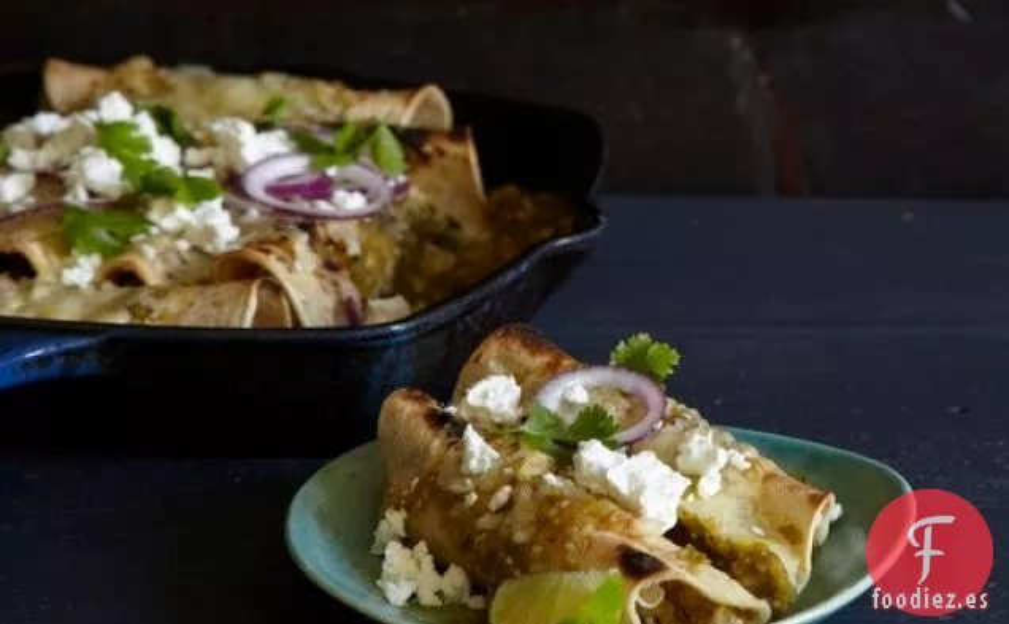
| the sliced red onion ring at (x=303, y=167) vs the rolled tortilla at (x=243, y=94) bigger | The rolled tortilla |
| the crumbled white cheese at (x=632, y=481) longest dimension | 3 centimetres |
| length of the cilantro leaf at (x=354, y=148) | 4 centimetres |
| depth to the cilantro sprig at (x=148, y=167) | 85 centimetres |
